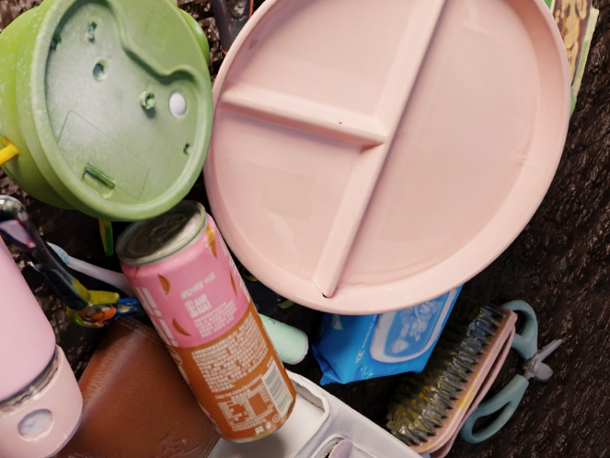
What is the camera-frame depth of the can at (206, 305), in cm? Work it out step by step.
Edges: (154, 217), (264, 437)
Real size parallel to the image plane: about 14.4 cm
Size in the image = sqrt((264 - 154)^2 + (437 - 217)^2) = 246 px
Focal length: about 840 px
Distance from the camera = focal length * real size / size in the image = 840 * 14.4 / 246 = 49.2 cm
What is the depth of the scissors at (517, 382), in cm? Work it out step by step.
Edges: (524, 301), (477, 443)
Real size parallel to the image plane: about 14.9 cm
Size in the image = sqrt((524 - 477)^2 + (443 - 301)^2) = 150 px
Distance from the camera = focal length * real size / size in the image = 840 * 14.9 / 150 = 83.4 cm
